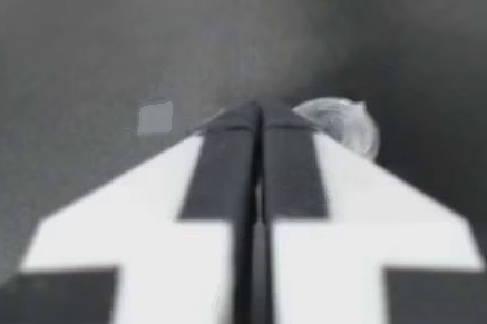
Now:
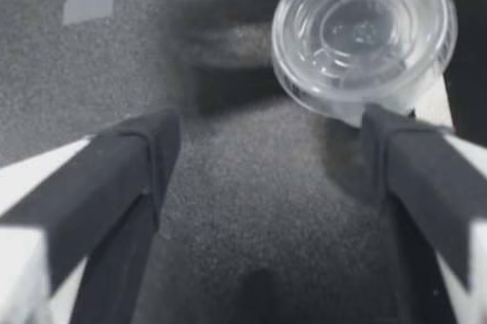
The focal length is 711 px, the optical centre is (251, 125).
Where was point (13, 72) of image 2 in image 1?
[104, 163]
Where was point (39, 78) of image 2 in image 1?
[121, 167]
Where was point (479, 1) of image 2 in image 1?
[396, 131]
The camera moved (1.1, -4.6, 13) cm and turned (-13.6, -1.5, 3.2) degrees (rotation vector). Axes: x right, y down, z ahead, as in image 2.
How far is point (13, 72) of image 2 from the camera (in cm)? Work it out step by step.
In image 1: (104, 163)
Lens distortion: small
With the camera's turn undone = (104, 163) rotated by (13.6, 1.5, -3.2) degrees = (119, 1)
Shift in x = 119 - 13 = 106 px
Pixels from centre = 119 - 251 = -132 px
Depth = (focal length * move right - pixels from centre * move ahead) / shift = (711 * 1.1 - (-132) * 13) / 106 = (782.1 - (-1716)) / 106 = 2498.1 / 106 = 23.6 cm
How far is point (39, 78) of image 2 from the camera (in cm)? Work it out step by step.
In image 1: (121, 167)
Lens distortion: small
With the camera's turn undone = (121, 167) rotated by (13.6, 1.5, -3.2) degrees = (136, 4)
Shift in x = 136 - 39 = 97 px
Pixels from centre = 136 - 251 = -115 px
Depth = (focal length * move right - pixels from centre * move ahead) / shift = (711 * 1.1 - (-115) * 13) / 97 = (782.1 - (-1495)) / 97 = 2277.1 / 97 = 23.5 cm
